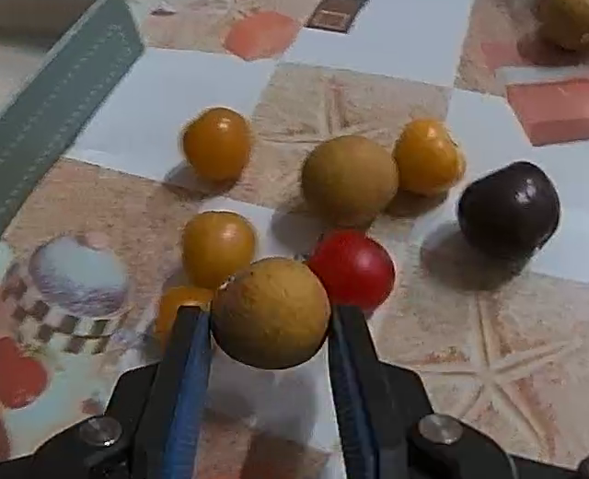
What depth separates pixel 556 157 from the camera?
16.4 centimetres

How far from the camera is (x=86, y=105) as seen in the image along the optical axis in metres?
0.20

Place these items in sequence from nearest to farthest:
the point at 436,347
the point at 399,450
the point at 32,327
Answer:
1. the point at 399,450
2. the point at 436,347
3. the point at 32,327

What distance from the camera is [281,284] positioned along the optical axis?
117mm

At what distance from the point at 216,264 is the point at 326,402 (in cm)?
4.6

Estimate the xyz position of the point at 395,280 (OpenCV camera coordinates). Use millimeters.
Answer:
(28, 11, 154)

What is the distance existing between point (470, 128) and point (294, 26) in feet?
0.28

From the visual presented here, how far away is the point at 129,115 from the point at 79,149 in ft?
0.08

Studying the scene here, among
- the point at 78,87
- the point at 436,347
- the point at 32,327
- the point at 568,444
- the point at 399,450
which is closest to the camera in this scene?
the point at 399,450

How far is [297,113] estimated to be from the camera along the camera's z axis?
0.19 meters

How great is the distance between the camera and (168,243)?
17.3cm

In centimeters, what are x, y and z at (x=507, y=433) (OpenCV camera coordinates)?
(5.3, 4.9, 12.8)

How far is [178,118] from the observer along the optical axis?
0.20m

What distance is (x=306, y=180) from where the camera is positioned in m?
0.15

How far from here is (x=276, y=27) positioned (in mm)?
218

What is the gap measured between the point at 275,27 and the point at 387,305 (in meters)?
0.13

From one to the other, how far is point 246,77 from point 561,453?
0.16 metres

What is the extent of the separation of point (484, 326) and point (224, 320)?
6.9 centimetres

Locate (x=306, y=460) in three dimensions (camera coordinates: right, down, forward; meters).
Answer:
(0.003, 0.055, 0.134)

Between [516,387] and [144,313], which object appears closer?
[516,387]

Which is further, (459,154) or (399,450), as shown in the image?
(459,154)

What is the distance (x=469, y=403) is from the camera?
133 millimetres

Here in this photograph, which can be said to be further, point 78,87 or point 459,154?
point 78,87
